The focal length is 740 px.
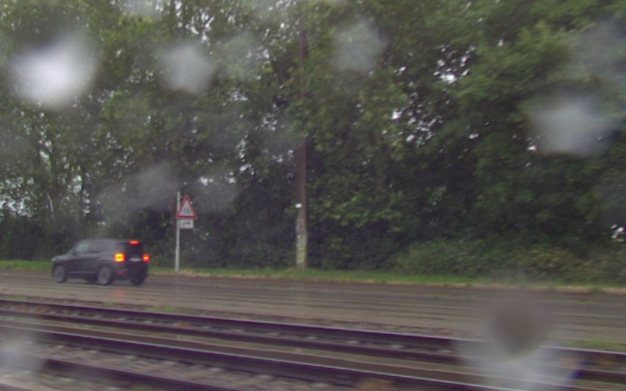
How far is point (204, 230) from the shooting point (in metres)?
35.1

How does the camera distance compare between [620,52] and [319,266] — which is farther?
[319,266]

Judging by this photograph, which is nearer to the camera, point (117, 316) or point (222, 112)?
point (117, 316)

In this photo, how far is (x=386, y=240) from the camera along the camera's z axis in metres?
28.7

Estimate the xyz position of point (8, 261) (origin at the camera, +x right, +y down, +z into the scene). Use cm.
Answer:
(-1661, 352, 3831)

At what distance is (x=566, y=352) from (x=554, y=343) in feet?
0.98

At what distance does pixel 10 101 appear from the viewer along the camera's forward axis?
37.6 metres

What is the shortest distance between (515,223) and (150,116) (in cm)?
1506

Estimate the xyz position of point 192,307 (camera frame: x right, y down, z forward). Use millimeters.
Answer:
(-2185, 1981, 13171)

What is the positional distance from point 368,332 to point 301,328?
111 cm

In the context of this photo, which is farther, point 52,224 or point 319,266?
point 52,224

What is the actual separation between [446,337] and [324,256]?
21.0 metres

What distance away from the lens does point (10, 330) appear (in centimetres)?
1001

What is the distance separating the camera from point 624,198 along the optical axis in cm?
2308

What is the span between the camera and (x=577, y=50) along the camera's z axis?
22809 millimetres

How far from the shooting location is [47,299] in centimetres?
1425

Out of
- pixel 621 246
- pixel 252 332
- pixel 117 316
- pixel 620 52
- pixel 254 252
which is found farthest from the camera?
pixel 254 252

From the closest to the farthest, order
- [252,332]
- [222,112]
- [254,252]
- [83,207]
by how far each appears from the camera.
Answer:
[252,332] < [222,112] < [254,252] < [83,207]

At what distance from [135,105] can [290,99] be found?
645 centimetres

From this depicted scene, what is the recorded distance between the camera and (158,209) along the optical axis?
3880 centimetres

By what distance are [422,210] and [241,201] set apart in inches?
315

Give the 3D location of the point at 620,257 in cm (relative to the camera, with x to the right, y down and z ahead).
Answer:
(905, 184, 2406)

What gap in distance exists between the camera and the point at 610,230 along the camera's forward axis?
24554mm
